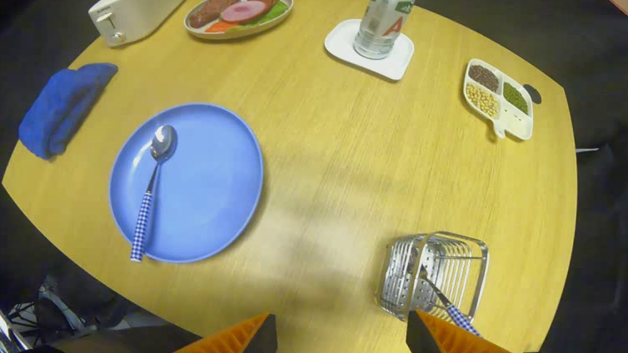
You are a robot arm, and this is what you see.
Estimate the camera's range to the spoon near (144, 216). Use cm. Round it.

27 centimetres.

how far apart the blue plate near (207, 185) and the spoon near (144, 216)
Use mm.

90 millimetres.

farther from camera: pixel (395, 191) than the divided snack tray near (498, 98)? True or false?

False.

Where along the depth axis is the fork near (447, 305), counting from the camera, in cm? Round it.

20 centimetres.

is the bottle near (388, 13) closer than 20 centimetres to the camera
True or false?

False.

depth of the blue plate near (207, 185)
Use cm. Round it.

31 centimetres.

